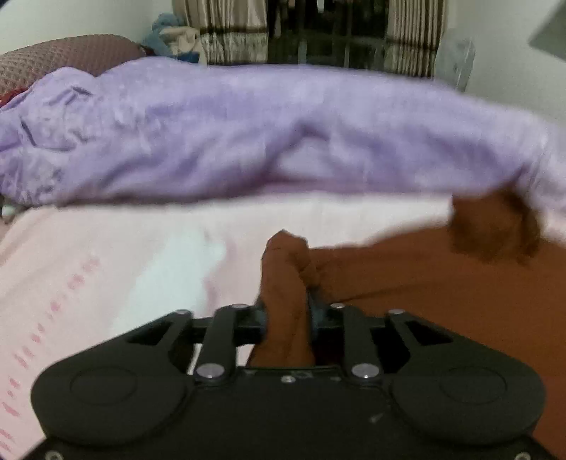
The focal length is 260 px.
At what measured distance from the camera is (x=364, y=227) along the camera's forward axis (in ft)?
0.907

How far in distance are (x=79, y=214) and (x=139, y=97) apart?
350 millimetres

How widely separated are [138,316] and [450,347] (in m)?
0.218

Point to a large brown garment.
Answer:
(424, 282)

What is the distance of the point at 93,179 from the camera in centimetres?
30.0

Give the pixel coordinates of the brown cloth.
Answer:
(495, 226)

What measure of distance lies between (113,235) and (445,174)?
0.457 m

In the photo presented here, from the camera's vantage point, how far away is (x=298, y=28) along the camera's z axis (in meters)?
2.339

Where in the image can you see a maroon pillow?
[63, 56]

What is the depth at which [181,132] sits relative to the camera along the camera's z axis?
13.70 inches

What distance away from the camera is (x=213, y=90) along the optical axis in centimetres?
50.5

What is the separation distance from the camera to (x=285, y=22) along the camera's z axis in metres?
2.267

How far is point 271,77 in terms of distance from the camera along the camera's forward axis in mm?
568

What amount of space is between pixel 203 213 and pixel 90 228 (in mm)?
163

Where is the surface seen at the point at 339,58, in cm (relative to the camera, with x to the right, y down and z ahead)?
(59.8, -202.7, 263.1)

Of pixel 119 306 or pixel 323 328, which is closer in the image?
pixel 323 328

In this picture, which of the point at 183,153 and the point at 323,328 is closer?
the point at 323,328

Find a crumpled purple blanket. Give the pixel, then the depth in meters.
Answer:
(248, 134), 0.344 meters

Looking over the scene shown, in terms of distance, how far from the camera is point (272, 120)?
36.1 centimetres

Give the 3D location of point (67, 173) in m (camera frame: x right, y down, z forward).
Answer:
(-0.366, -0.091, 0.315)

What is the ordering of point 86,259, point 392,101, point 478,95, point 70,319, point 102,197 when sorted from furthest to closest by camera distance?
point 478,95 → point 392,101 → point 102,197 → point 86,259 → point 70,319

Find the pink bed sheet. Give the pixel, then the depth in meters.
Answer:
(124, 265), 0.229 meters
